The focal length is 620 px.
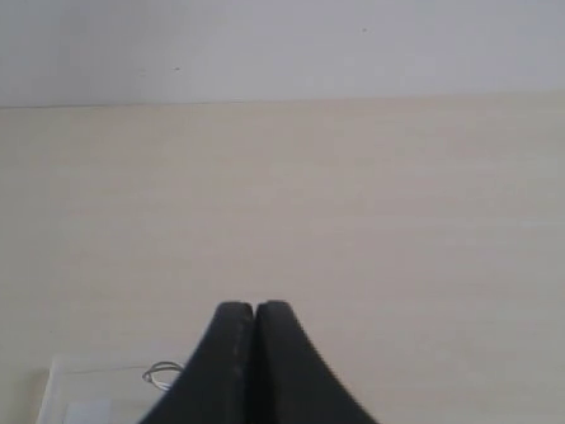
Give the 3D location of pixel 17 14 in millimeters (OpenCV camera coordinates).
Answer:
(-283, -211, 648)

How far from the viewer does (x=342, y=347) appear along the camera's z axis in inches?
15.24

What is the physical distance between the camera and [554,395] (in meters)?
0.357

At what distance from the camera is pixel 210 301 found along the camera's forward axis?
0.423 m

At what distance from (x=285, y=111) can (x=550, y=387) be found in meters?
0.402

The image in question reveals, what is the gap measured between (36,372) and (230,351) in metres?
0.320

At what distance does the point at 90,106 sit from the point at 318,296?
408mm

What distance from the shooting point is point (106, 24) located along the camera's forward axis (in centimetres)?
65.2

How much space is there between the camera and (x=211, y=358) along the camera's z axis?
94 mm

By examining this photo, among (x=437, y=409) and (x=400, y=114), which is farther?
(x=400, y=114)

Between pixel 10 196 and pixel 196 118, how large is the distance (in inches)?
8.22

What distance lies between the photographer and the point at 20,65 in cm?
68.2

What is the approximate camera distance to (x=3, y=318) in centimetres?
41.5

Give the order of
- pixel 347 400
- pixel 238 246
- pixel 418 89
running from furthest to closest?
pixel 418 89 > pixel 238 246 > pixel 347 400

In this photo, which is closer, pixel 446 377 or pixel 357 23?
pixel 446 377

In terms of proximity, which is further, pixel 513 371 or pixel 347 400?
pixel 513 371

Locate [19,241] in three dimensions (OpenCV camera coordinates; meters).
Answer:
(-0.206, 0.023, 0.485)

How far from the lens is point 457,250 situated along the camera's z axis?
465 mm

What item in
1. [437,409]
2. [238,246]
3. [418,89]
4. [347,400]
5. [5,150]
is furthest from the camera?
[418,89]

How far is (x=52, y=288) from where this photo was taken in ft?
1.438

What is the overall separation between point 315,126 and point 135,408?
1.210 ft

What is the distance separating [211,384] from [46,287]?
1.266 feet

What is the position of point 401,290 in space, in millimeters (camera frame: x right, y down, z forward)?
(80, 52, 430)
